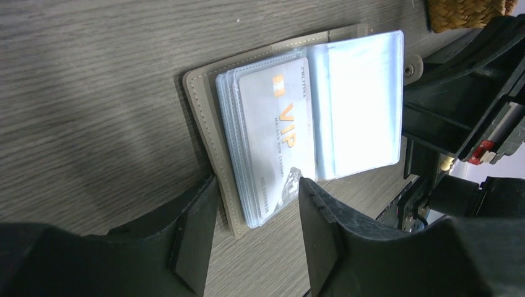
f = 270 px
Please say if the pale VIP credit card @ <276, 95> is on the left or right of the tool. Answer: Right, that's it.
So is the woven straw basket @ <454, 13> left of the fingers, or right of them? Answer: The woven straw basket @ <454, 13>? right.
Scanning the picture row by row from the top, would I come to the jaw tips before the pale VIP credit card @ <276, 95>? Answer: No.
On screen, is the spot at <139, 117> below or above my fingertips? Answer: The spot at <139, 117> appears above the fingertips in the picture.
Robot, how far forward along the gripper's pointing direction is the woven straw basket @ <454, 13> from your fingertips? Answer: About 19.0 cm along the axis.
